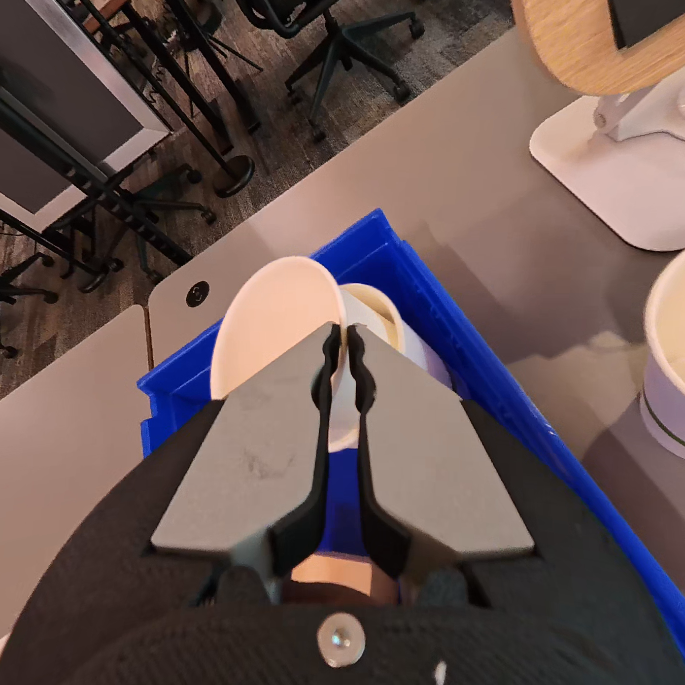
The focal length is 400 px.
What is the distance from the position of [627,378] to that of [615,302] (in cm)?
5.4

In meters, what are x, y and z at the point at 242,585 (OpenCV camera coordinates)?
(-0.015, 0.036, 0.056)

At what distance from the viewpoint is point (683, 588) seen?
19.3 cm

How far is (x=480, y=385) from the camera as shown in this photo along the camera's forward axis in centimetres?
22.0

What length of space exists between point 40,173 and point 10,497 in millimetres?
400

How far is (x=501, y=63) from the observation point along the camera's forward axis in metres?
0.413

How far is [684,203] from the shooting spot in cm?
27.3

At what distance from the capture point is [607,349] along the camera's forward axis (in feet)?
0.841

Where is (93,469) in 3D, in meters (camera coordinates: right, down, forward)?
(-0.268, 0.139, 0.421)

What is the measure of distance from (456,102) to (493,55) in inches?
2.44

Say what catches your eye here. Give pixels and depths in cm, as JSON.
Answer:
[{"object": "blue bin", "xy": [446, 314], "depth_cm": 21.6}]

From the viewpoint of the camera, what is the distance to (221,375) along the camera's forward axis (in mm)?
175

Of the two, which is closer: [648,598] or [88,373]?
[648,598]

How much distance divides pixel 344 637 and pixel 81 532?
0.153 ft

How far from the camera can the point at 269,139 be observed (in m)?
2.024

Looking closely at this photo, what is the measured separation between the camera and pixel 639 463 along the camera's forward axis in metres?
0.223
